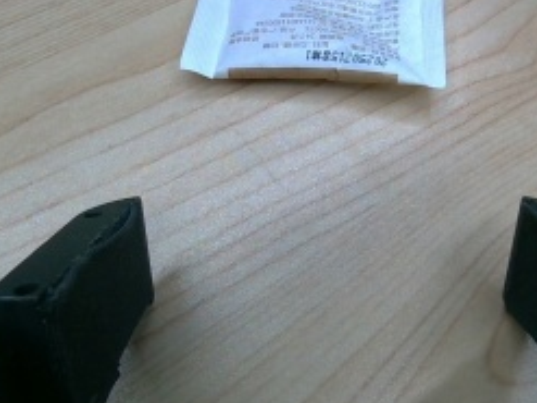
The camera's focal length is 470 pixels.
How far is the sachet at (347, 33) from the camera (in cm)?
12.9
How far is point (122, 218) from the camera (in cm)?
8.0
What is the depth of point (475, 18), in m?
0.137
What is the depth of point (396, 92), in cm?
12.5
